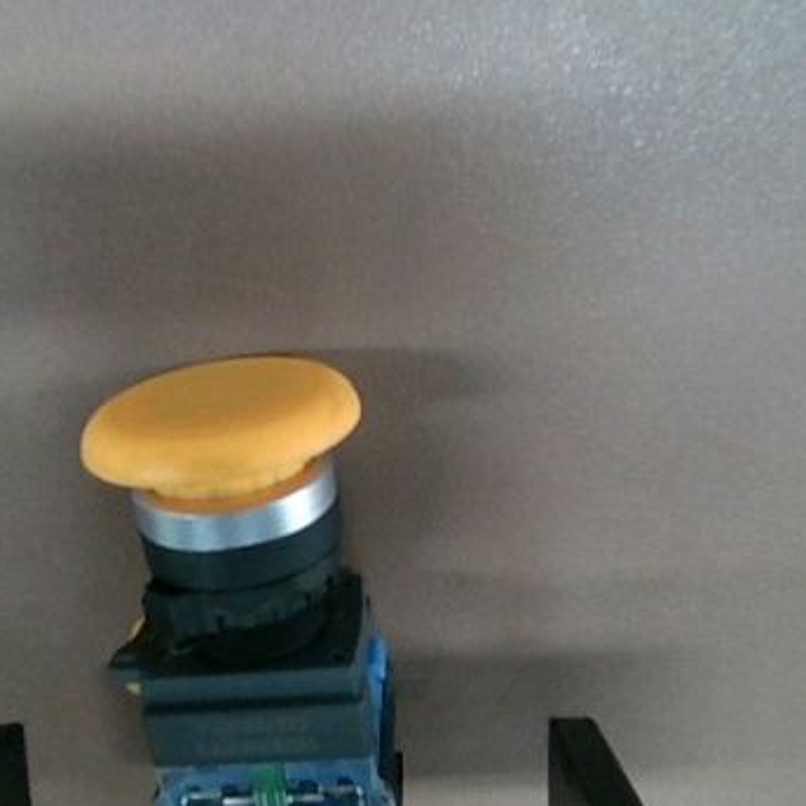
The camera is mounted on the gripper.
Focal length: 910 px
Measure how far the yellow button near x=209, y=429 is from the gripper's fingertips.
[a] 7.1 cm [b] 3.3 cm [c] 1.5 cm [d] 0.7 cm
a
